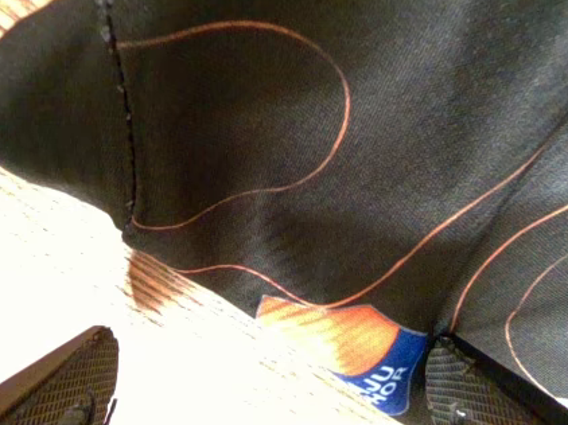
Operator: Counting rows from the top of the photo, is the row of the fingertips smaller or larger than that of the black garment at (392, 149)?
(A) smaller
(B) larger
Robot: B
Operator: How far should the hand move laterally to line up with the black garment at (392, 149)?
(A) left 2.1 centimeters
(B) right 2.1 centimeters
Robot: B
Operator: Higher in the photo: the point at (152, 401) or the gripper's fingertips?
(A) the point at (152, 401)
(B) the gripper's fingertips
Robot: B
